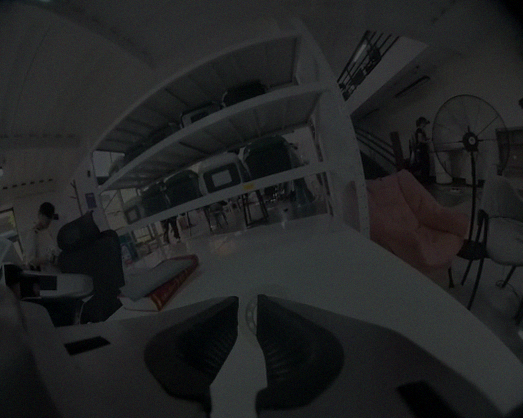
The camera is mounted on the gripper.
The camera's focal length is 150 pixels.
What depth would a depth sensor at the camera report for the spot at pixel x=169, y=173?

150.1 cm.

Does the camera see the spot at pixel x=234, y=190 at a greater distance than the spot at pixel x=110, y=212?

Nope.

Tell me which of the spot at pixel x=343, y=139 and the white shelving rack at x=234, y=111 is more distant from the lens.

The spot at pixel x=343, y=139.

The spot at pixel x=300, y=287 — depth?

32.0 cm.

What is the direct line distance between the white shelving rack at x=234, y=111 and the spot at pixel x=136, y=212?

124.6 cm.

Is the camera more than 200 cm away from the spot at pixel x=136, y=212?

Nope.

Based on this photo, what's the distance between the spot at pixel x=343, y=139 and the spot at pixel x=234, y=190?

105.7 cm.

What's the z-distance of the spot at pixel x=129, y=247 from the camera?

314.8 cm.

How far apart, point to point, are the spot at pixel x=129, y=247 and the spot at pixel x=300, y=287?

470.8 cm.

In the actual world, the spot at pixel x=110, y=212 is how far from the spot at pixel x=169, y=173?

428.2 cm.

